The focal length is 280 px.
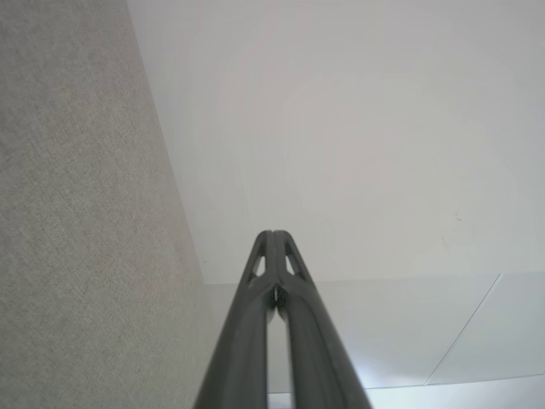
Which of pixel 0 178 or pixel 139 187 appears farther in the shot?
pixel 139 187

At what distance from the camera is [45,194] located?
17.6 cm

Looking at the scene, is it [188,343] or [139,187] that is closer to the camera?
[139,187]

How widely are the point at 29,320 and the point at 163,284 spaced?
196 millimetres

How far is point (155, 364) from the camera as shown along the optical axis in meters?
0.327

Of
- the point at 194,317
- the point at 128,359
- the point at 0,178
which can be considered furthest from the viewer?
the point at 194,317

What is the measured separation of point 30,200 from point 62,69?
0.324ft

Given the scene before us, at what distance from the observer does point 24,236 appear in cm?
16.0

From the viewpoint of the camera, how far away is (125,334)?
10.38 inches

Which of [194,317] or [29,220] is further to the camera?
[194,317]

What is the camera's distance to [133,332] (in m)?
0.278

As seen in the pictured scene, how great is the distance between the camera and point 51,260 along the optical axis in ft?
0.590

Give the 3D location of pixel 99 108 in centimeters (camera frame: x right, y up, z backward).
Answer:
(-14.9, 8.3, -23.7)

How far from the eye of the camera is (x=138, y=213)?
0.968 ft

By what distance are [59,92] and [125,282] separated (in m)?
0.170

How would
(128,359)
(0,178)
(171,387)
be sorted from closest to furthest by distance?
(0,178)
(128,359)
(171,387)

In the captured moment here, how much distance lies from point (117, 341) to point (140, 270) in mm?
70

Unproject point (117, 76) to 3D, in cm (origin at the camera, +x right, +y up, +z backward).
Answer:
(-15.3, 12.6, -27.0)

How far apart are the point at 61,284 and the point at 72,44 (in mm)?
176

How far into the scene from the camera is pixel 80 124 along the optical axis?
211 mm

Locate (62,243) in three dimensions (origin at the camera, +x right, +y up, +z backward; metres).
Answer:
(-0.142, -0.027, -0.188)

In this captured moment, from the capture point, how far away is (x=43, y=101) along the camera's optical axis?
0.176 meters

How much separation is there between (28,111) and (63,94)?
37mm
